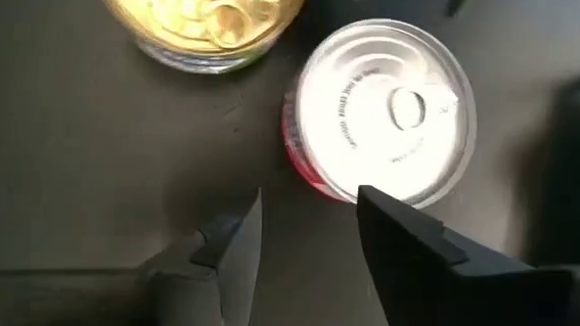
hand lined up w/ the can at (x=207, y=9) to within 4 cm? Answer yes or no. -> No.
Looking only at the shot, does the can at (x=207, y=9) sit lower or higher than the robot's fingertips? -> Higher.
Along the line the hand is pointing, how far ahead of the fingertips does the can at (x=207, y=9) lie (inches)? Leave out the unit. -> 1.8
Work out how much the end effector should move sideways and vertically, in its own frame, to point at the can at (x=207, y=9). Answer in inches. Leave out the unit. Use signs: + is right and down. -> (-1.6, -2.3)
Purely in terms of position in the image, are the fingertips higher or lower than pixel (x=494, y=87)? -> Lower.
